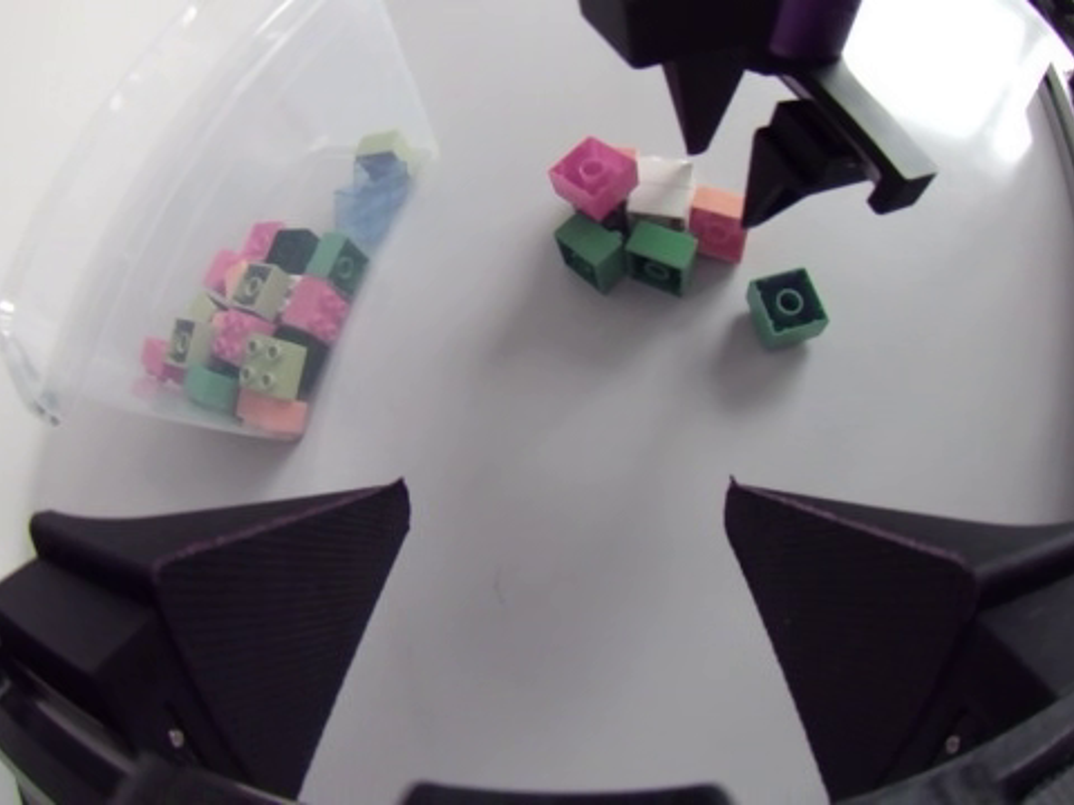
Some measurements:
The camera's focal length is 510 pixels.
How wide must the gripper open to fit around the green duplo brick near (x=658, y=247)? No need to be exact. About 0.03 meters.
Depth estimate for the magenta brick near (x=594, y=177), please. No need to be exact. About 0.23 meters.
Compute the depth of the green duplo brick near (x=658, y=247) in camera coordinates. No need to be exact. About 0.24 meters.
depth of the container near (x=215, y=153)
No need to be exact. About 0.15 meters.
